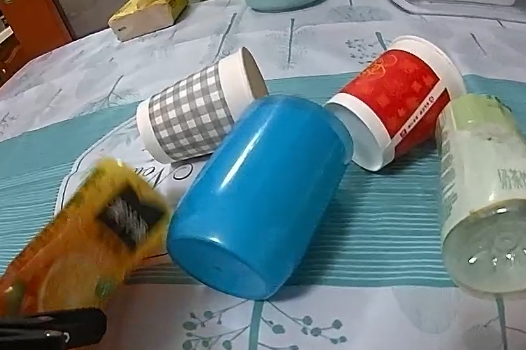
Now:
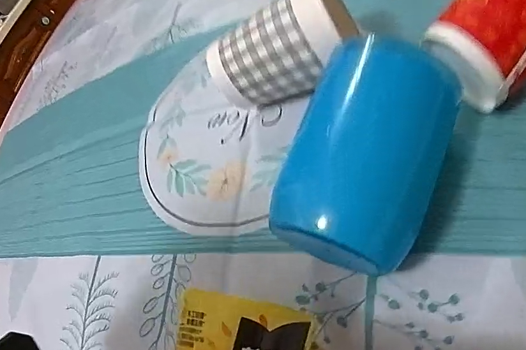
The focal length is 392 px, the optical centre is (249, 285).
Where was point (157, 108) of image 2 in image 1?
[82, 159]
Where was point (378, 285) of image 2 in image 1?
[263, 311]
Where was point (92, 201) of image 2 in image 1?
[6, 235]
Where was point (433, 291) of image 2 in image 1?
[317, 317]
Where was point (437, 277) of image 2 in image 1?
[321, 304]
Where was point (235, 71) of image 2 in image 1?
[159, 123]
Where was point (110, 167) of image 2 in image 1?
[29, 206]
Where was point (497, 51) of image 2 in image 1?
[386, 114]
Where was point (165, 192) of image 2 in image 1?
hidden
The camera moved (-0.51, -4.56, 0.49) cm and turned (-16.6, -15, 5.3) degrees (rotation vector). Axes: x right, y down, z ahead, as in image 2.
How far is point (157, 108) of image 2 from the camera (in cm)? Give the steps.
Same point in image 1: (82, 159)
Lens distortion: too large to triangulate
Estimated depth ≈ 31.0 cm
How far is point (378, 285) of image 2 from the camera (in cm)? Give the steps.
Same point in image 1: (263, 311)
Lens distortion: small
With the camera's turn undone = (263, 311) rotated by (16.6, 15, -5.3) degrees = (368, 187)
Disparity in y = 187 - 285 = -98 px
Pixels from centre = 187 - 285 = -98 px
Depth = (focal length · move down - pixels from centre · move ahead) / disparity = (392 · (-4.56) - (-98) · 0.49) / (-98) = (-1787.52 - (-48.02)) / (-98) = -1739.5 / (-98) = 17.8 cm
